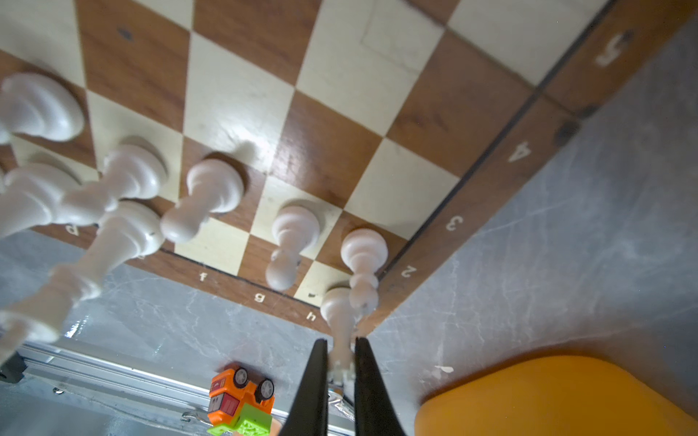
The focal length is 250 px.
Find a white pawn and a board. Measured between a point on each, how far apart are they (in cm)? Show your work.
White pawn: at (214, 180), depth: about 7.0 cm
Board: at (386, 114), depth: about 6.3 cm
Gap in the image plane: about 5.0 cm
Depth gap = 7.0 - 6.3 = 0.7 cm
Straight-line distance = sqrt(gap in the image plane^2 + depth gap^2) = sqrt(5.0^2 + 0.7^2) = 5.0 cm
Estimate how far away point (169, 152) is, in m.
0.07
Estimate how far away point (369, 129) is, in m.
0.07
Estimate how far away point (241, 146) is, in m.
0.07
